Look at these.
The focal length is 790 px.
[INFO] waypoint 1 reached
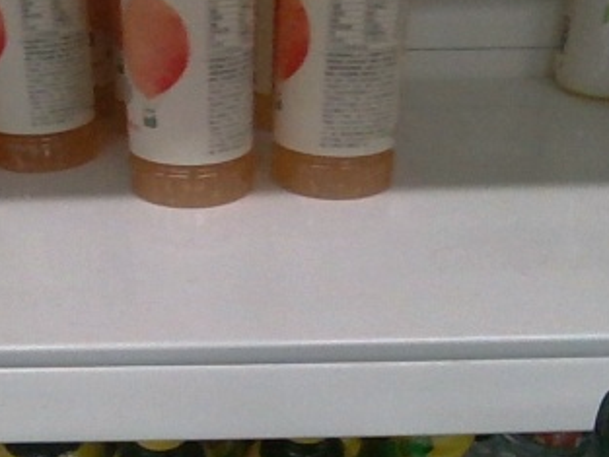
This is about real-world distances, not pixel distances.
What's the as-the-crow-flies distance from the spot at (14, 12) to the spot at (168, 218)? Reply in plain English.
The distance is about 12.7 cm.
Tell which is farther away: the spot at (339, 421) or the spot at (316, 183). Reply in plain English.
Probably the spot at (316, 183).
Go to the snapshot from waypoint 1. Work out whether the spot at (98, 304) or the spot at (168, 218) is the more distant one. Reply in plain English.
Farther: the spot at (168, 218)
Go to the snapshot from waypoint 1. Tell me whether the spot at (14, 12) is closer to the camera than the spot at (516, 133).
yes
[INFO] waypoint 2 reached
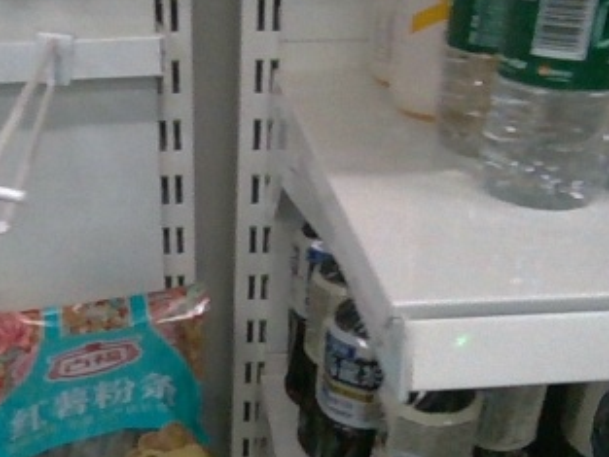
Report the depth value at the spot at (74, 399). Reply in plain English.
Close to 55.8 cm.
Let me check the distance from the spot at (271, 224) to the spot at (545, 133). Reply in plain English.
~34.0 cm
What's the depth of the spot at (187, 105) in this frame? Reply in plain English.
It's roughly 64.1 cm from the lens.
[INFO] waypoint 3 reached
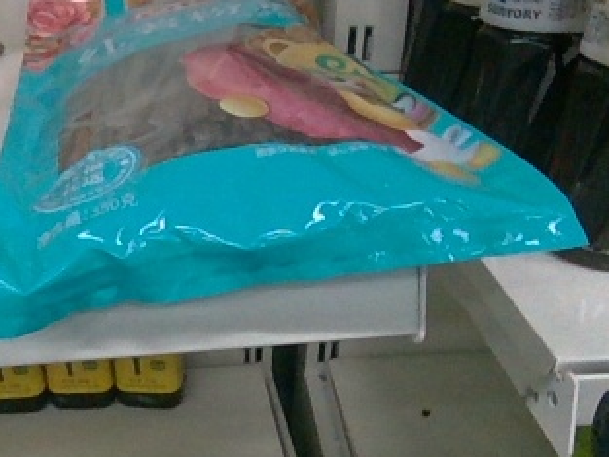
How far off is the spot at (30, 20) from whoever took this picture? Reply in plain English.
About 54.2 cm.
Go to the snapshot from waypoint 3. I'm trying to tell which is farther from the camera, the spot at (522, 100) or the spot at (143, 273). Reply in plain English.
the spot at (522, 100)
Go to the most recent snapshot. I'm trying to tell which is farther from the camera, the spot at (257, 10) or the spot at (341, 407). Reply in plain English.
The spot at (341, 407).
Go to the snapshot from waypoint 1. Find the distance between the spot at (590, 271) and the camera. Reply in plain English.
34.8 cm or so.
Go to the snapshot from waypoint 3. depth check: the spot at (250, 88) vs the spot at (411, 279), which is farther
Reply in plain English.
It would be the spot at (250, 88).
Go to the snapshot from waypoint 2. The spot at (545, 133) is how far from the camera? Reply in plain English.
The depth is 39.4 cm.
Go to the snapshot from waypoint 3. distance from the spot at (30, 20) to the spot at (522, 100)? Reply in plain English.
It comes to 33.2 cm.
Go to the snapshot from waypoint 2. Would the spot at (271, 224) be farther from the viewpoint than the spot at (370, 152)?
yes
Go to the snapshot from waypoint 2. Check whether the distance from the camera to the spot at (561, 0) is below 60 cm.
yes
